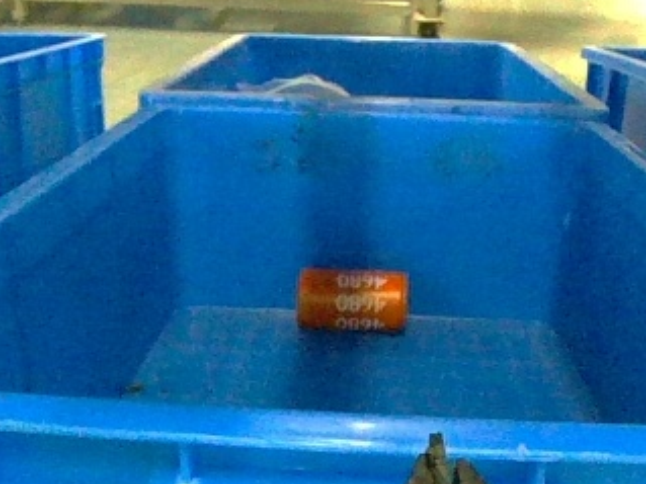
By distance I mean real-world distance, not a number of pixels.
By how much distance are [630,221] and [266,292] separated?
27.7cm

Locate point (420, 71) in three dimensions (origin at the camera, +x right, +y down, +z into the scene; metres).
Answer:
(0.122, -0.211, 1.026)

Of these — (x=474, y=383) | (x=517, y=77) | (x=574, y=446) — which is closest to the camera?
(x=574, y=446)

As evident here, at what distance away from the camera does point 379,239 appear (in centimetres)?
60.3

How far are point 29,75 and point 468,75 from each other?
0.516m

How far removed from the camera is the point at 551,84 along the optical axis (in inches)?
28.54

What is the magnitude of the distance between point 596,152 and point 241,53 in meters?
0.539

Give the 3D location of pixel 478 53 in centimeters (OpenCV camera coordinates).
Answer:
(19.5, -23.3, 102.1)

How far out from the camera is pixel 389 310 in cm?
57.1

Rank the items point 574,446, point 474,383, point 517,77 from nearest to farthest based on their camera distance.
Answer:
point 574,446 < point 474,383 < point 517,77

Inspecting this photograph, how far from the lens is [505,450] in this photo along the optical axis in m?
0.182

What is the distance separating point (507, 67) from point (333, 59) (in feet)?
0.699

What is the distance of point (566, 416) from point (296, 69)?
0.648 metres

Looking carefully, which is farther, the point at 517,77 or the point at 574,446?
the point at 517,77

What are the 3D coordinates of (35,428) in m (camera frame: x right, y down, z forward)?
(-0.067, 0.043, 0.188)

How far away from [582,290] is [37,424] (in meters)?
0.422

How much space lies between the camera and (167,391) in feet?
1.705

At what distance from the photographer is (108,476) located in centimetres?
20.0

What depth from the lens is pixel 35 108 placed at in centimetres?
84.4

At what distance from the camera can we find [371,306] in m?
0.571

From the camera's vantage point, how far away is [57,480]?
201 millimetres

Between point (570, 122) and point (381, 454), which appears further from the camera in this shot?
point (570, 122)

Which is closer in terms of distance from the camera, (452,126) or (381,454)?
(381,454)
